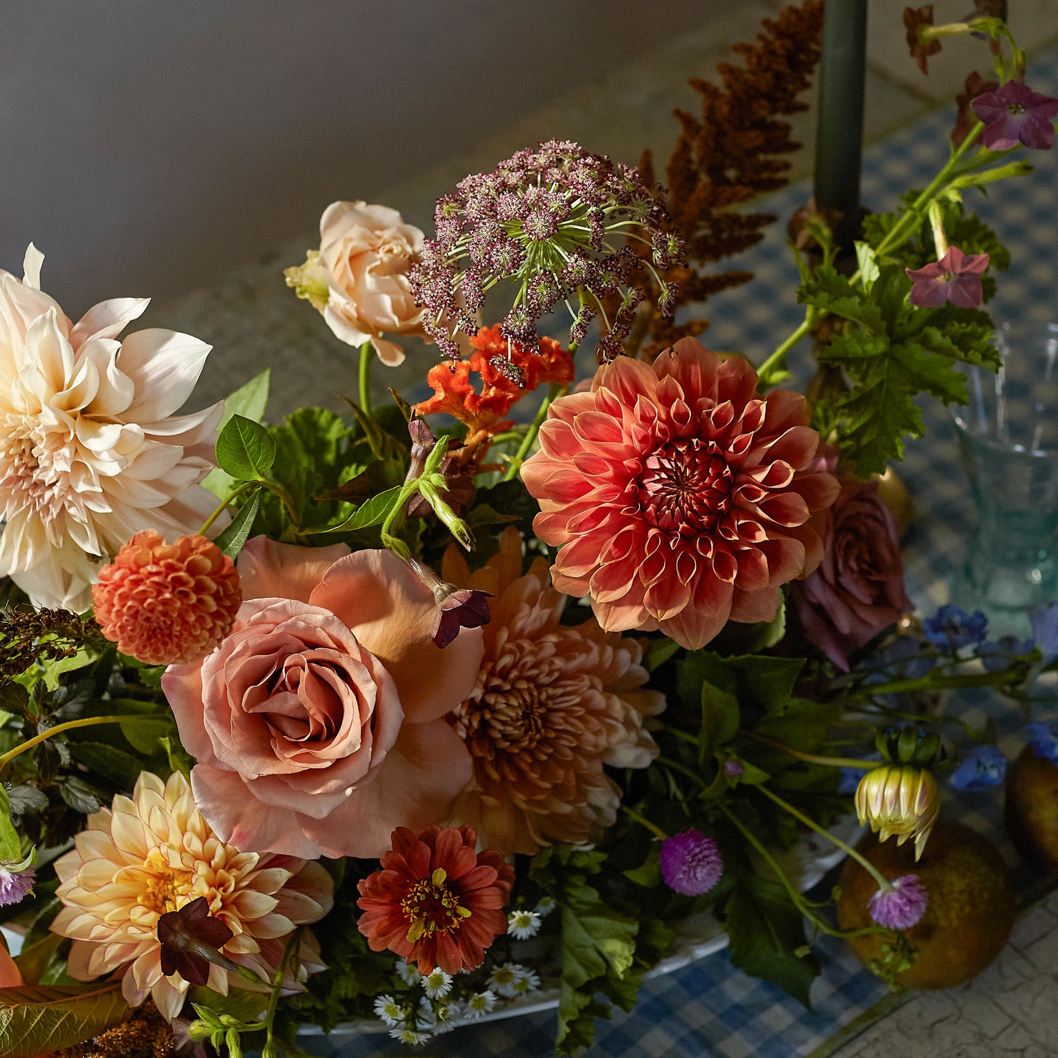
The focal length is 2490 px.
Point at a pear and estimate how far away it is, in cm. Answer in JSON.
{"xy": [949, 907], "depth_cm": 100.6}
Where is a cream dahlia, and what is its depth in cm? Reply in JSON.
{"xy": [58, 430], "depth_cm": 85.8}
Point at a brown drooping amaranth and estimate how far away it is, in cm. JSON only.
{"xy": [732, 162], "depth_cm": 102.7}
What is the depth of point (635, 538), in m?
0.849
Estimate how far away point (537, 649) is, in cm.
91.2
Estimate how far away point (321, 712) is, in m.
0.837
